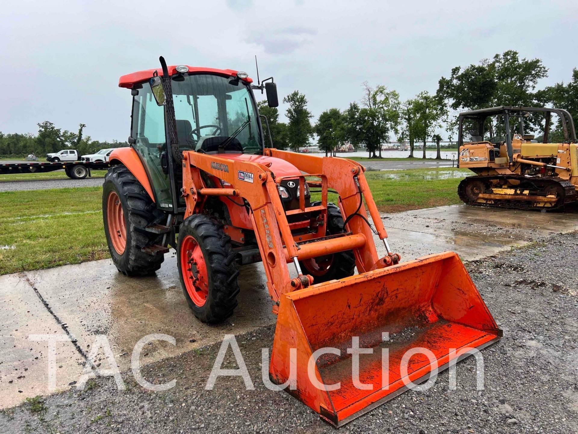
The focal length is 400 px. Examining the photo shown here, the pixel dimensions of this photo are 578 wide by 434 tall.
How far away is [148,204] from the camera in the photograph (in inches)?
202

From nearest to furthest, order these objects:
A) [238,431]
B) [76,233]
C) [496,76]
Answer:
[238,431]
[76,233]
[496,76]

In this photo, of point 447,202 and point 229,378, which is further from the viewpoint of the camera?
point 447,202

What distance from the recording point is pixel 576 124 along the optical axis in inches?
1478

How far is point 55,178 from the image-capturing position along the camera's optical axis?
25.4m

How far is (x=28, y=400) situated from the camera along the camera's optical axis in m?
2.75

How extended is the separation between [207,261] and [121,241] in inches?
112

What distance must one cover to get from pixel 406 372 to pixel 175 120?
3.44 m

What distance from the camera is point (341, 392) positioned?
2680 mm

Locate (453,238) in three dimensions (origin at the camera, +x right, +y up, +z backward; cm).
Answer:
(303, -40, -740)

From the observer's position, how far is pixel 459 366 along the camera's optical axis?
3.08 metres

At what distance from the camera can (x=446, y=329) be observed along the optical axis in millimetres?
3514

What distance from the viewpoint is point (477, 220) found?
30.5 ft

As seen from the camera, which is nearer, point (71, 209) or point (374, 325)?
point (374, 325)

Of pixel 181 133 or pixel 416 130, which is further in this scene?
pixel 416 130

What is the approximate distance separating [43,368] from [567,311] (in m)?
4.86

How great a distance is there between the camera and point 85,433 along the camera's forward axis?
244 cm

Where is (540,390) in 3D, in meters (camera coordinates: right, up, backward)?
(1.74, -1.20, -2.79)

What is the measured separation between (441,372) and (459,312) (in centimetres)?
78

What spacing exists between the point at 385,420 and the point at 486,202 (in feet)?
34.6

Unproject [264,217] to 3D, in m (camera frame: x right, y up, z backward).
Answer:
(-0.21, 0.00, -3.44)

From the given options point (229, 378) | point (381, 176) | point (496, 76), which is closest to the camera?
point (229, 378)

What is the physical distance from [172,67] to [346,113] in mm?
59414
